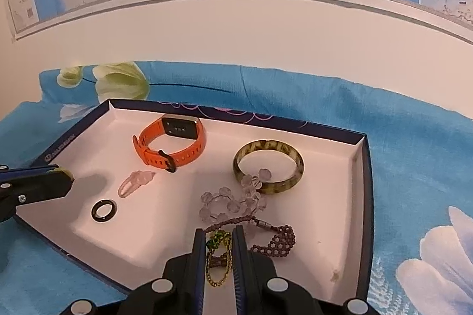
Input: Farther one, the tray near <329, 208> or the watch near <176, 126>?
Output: The watch
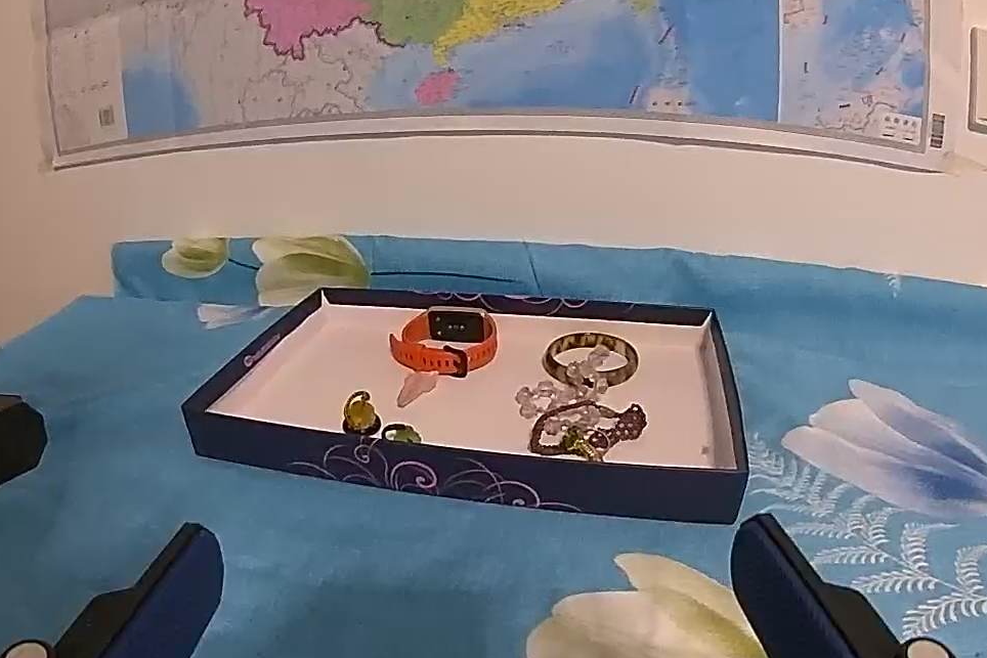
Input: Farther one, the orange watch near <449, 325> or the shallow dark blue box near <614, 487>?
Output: The orange watch
